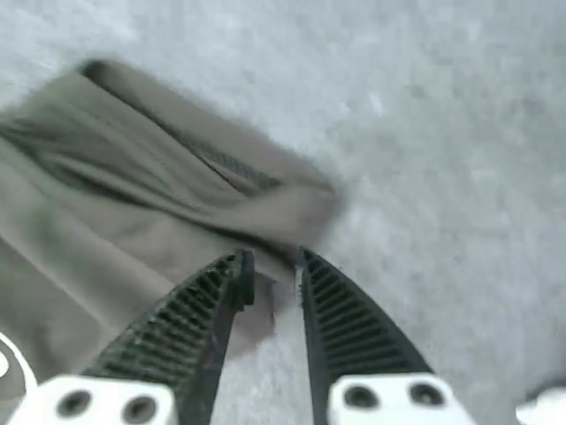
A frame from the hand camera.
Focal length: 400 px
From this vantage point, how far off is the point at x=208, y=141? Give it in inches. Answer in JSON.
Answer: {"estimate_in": 6.0}
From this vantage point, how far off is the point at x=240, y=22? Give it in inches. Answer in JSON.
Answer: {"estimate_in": 5.4}
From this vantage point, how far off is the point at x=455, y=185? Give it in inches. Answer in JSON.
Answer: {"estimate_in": 6.2}
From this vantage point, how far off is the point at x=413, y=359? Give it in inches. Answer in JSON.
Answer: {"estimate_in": 3.4}
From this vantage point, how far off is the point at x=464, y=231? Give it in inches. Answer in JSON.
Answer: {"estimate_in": 6.5}
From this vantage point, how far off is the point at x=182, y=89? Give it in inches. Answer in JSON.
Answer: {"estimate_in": 5.8}
